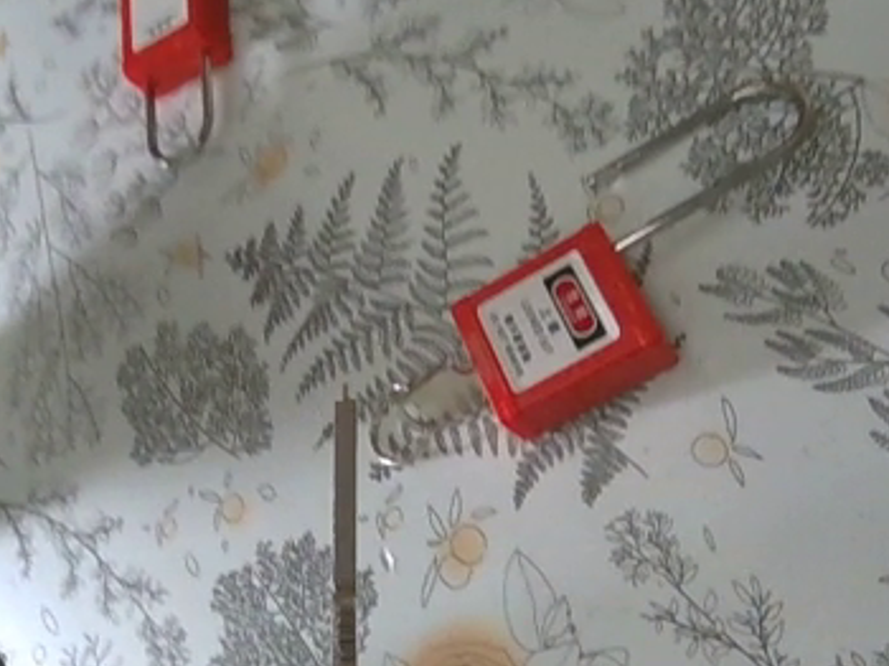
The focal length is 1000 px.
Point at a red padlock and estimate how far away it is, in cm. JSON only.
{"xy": [176, 6], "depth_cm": 36.8}
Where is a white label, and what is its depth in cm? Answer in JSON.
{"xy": [542, 324], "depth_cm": 25.1}
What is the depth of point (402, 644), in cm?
26.9
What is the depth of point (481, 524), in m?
0.267
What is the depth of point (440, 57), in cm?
32.0
